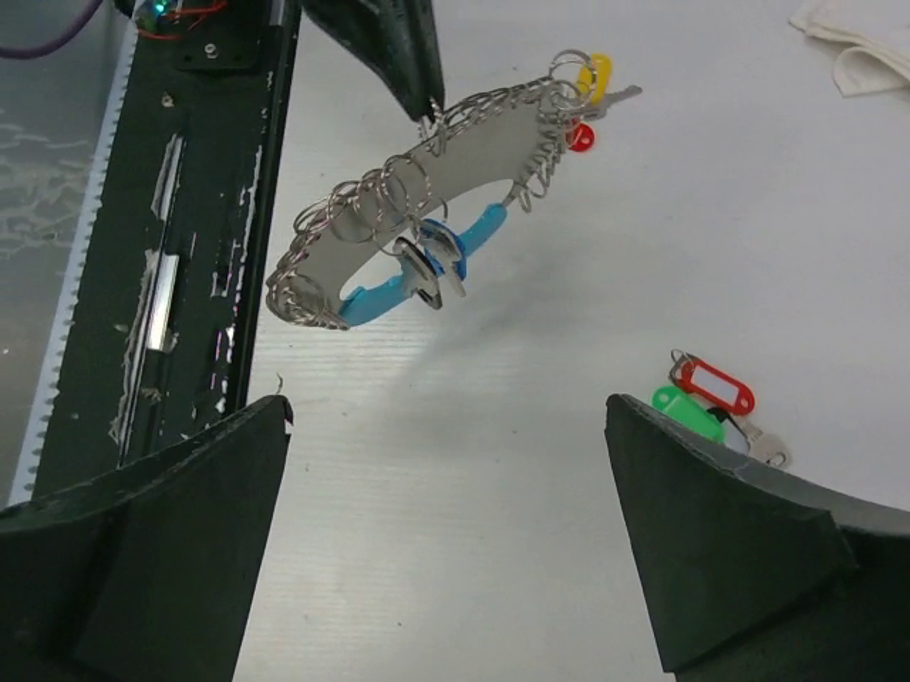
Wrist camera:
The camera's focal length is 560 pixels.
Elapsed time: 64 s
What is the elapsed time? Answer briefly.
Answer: 64 seconds
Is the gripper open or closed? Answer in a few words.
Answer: It is open.
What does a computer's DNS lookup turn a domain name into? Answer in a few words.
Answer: An IP address
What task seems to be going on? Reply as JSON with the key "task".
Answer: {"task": "handling keys on a key ring holder"}
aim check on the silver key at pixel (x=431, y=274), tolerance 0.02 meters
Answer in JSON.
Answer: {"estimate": false}
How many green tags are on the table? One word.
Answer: One
